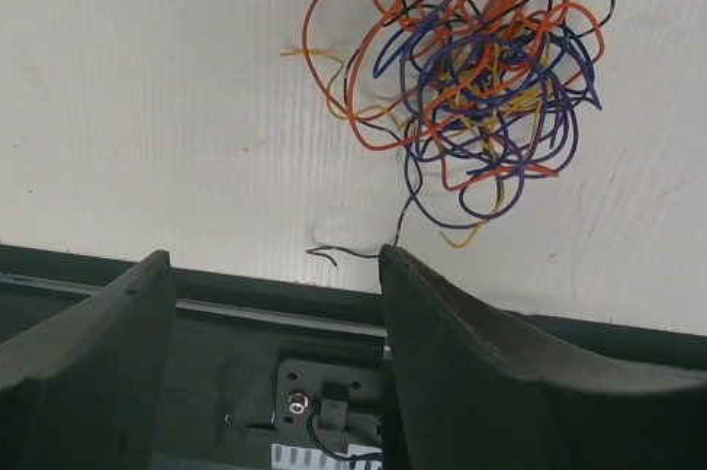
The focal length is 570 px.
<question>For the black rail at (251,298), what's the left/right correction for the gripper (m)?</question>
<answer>0.017 m to the left.</answer>
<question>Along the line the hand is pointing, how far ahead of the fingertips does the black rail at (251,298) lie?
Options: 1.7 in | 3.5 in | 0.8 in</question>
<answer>3.5 in</answer>
